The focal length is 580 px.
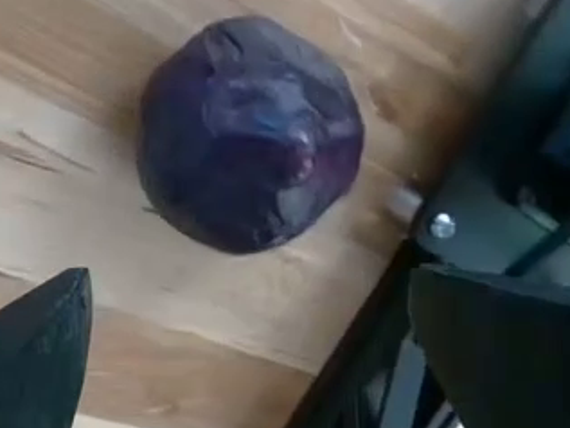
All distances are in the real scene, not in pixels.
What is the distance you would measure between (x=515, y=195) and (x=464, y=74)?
0.050 m

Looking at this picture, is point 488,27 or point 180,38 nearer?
point 180,38

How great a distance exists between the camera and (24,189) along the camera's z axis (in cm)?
16.7

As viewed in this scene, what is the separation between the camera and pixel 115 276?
0.637ft

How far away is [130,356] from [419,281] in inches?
5.38

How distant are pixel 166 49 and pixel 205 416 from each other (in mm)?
149

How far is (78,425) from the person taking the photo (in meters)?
0.209

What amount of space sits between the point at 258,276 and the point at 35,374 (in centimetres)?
15.4

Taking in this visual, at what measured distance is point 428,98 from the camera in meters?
0.234

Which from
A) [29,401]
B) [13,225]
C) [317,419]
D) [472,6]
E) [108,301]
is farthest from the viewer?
[317,419]

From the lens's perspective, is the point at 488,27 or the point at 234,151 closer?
the point at 234,151

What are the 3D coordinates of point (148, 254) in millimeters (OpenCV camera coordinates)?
(-48, 14, 197)

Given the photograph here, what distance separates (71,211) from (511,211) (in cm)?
16.2

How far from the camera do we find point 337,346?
0.261 metres

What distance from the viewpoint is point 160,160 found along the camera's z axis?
0.484ft

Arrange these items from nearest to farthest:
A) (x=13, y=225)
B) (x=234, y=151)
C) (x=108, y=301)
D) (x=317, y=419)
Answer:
1. (x=234, y=151)
2. (x=13, y=225)
3. (x=108, y=301)
4. (x=317, y=419)

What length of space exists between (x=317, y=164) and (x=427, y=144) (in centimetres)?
10.5

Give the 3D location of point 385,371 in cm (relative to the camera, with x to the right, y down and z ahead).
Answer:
(3.9, 6.3, 24.6)

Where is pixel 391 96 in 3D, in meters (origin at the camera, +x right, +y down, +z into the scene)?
(0.039, -0.044, 0.225)

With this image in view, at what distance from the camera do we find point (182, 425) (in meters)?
0.235

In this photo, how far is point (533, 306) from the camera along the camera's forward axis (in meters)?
0.084

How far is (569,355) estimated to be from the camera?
0.244 feet

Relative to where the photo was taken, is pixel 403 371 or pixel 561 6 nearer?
pixel 561 6
